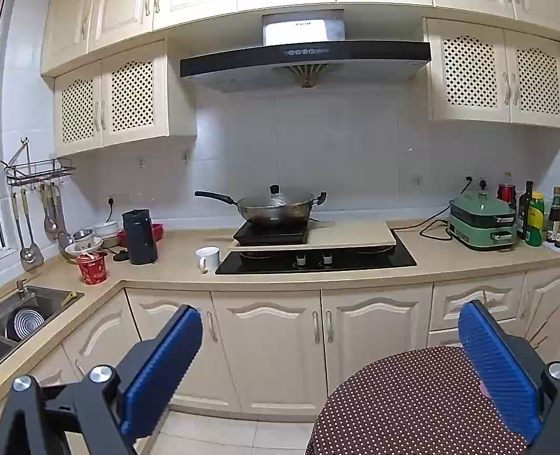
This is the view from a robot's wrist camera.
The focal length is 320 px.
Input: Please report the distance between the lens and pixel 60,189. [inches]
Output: around 57.0 inches
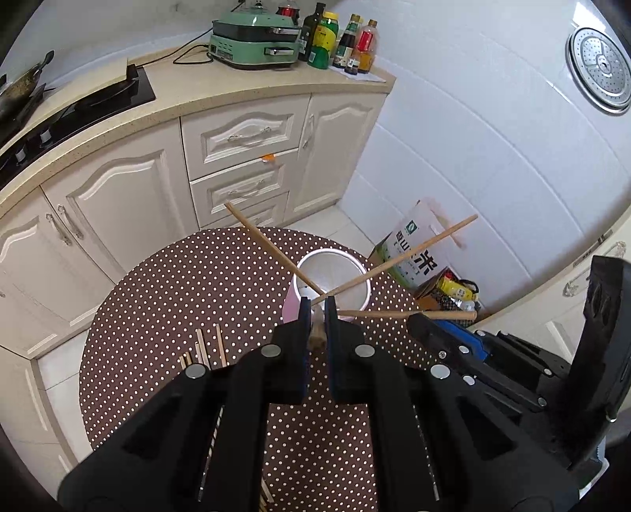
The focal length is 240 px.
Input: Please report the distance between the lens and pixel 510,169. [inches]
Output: around 24.2 inches
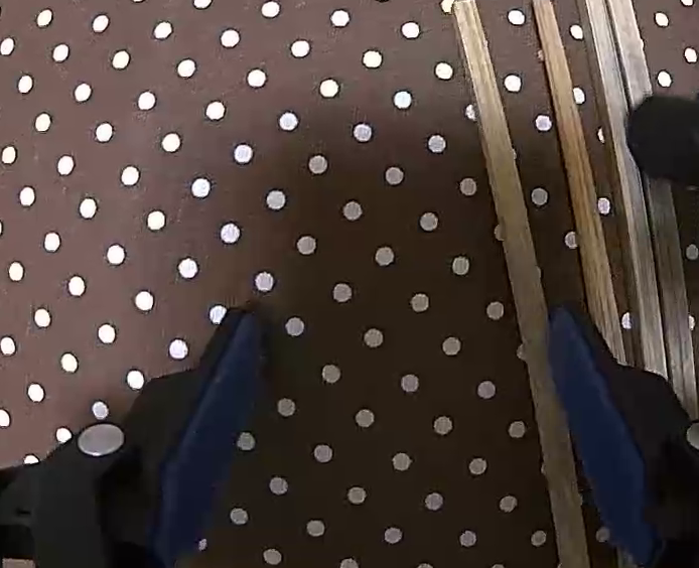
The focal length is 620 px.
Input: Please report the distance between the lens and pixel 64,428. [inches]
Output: around 5.1 inches
